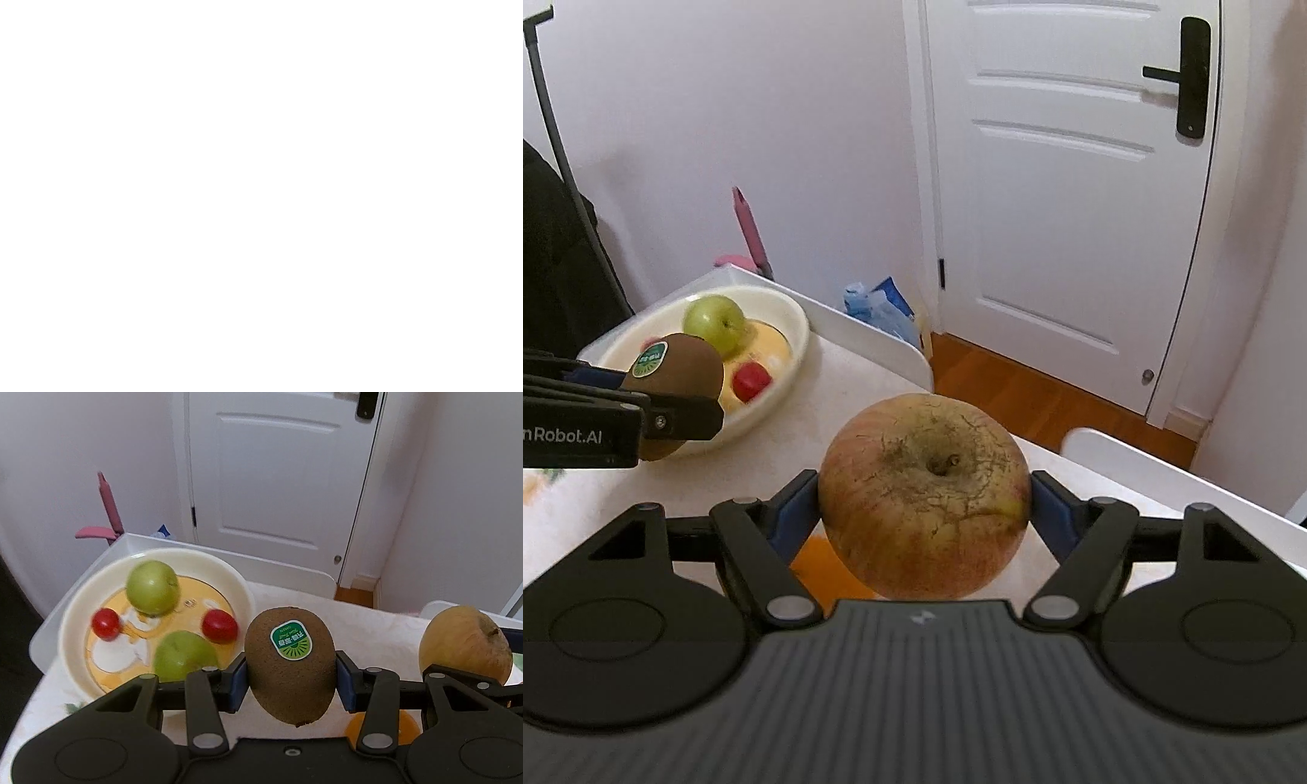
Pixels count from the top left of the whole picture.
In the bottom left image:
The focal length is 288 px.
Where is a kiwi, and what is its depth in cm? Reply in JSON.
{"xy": [290, 665], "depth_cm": 12.5}
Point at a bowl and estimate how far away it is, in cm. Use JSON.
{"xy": [76, 603], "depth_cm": 23.7}
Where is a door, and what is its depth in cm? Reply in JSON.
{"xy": [281, 442], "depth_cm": 101.7}
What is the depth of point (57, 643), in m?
0.219
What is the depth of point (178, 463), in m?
1.126
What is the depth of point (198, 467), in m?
1.148
